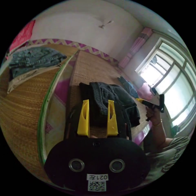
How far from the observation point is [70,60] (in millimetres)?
584

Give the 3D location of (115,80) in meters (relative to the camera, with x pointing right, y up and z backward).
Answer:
(0.266, 0.325, -0.874)

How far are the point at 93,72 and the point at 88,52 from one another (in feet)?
4.78

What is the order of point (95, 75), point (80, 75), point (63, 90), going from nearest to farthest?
1. point (63, 90)
2. point (80, 75)
3. point (95, 75)

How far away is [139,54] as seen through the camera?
1373 mm

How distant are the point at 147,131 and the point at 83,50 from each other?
257.0cm

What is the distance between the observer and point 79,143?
0.05 m

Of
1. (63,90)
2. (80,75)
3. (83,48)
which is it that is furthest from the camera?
(83,48)

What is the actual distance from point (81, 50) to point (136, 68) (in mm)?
1875

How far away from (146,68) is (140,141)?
2.17 meters

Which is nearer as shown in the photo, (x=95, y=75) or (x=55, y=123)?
(x=55, y=123)

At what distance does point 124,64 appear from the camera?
6.141 ft

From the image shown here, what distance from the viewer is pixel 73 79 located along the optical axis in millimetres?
390

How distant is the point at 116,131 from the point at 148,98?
1555 millimetres

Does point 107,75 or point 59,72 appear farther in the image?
point 107,75

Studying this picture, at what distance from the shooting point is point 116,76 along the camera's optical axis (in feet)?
3.40

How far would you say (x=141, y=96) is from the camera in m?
1.16

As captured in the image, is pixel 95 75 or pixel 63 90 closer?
pixel 63 90

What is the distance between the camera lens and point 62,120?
221mm

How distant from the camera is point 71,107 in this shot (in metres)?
0.26

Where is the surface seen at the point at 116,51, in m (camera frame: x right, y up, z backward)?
(0.686, 1.896, -1.753)

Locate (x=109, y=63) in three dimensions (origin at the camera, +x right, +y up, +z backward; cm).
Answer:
(37.1, 129.7, -178.9)

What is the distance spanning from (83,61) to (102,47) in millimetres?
1583
